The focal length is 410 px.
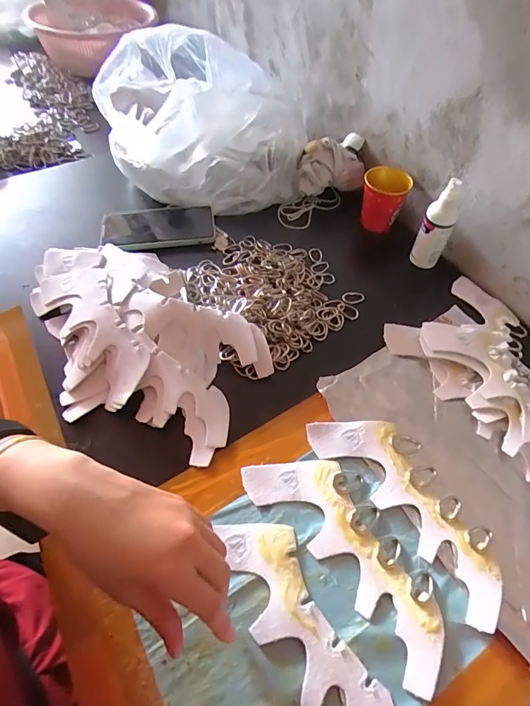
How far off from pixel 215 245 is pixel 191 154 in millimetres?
129

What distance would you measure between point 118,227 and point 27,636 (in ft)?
1.601

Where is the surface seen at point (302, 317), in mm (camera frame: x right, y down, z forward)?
(46, -44, 509)

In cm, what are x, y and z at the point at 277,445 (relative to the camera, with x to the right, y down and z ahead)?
(1.3, 9.5, 43.2)

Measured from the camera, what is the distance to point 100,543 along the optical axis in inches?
10.67

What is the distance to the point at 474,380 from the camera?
0.473m

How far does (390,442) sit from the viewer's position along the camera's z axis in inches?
16.87

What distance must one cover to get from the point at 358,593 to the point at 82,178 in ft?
2.365

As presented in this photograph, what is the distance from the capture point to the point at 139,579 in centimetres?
27.0

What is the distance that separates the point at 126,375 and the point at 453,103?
50.8cm

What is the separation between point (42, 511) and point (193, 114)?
495 mm

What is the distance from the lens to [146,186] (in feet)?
2.008

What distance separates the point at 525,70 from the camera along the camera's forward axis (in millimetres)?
416

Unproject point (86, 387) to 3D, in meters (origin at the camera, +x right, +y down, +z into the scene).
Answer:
(-0.194, 0.037, 0.453)

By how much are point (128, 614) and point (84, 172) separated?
26.36 inches

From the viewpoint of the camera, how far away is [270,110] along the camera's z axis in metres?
0.596

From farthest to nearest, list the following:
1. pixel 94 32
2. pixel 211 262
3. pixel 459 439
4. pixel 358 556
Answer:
pixel 94 32
pixel 211 262
pixel 459 439
pixel 358 556

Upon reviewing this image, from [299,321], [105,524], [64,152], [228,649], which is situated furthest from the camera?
[64,152]

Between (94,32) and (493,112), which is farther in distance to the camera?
(94,32)

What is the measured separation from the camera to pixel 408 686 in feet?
1.045

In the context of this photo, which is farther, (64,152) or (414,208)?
(64,152)

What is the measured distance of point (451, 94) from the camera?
494 millimetres

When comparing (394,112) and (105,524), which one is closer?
(105,524)
